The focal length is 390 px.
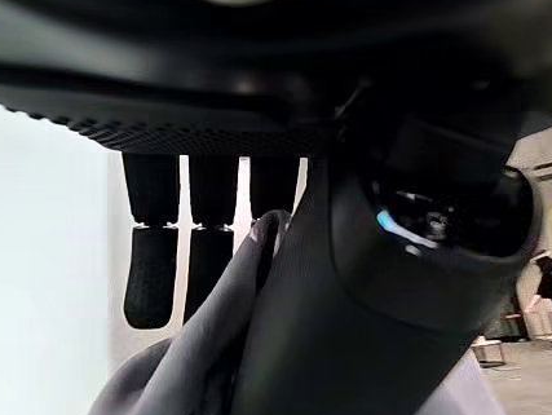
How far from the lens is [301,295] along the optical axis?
65mm

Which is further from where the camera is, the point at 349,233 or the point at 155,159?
the point at 155,159

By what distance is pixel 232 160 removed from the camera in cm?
12.3

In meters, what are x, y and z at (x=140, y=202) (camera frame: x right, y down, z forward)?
(-0.047, -0.002, 0.132)

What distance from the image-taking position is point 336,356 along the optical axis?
0.212 feet

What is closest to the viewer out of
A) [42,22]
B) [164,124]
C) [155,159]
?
[42,22]

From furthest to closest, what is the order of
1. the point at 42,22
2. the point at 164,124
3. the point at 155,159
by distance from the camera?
the point at 155,159 → the point at 164,124 → the point at 42,22

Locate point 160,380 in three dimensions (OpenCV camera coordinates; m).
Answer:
(-0.026, 0.038, 0.083)

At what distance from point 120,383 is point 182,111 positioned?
0.068 metres

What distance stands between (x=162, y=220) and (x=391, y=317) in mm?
97

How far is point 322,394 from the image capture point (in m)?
0.069

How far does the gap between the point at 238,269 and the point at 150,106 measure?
43mm

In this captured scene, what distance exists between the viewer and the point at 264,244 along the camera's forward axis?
0.096m

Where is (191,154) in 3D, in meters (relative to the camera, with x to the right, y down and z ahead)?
(-0.020, -0.013, 0.093)

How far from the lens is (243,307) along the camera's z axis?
8.8cm

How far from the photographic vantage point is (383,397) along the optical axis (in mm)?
69

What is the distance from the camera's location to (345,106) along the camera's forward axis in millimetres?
65

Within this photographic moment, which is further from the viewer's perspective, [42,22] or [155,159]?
[155,159]

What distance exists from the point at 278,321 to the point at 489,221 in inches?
1.50

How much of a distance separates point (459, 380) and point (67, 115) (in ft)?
0.332

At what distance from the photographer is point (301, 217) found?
70 mm

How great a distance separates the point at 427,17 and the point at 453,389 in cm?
7.9
